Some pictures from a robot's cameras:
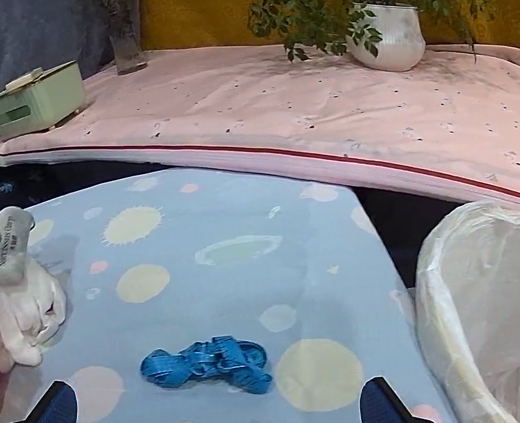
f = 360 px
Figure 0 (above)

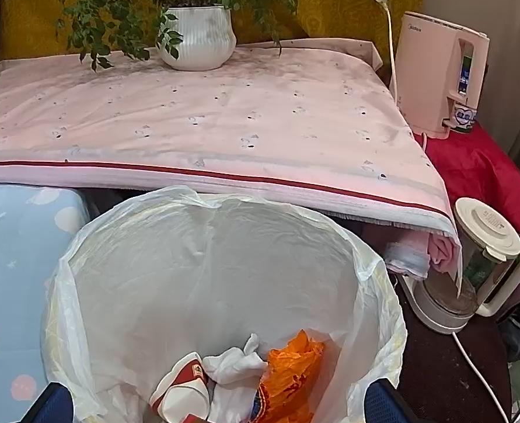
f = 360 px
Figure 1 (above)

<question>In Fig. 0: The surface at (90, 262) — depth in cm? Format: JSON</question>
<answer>{"estimate_cm": 31.6}</answer>
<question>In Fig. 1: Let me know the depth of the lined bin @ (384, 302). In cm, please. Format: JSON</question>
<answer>{"estimate_cm": 24.0}</answer>
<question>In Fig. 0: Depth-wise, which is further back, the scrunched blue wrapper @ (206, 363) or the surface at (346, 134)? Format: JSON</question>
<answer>{"estimate": "surface at (346, 134)"}</answer>
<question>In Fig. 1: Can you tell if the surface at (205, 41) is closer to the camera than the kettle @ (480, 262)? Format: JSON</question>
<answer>{"estimate": false}</answer>
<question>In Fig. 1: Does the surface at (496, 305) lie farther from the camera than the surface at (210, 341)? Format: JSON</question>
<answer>{"estimate": true}</answer>
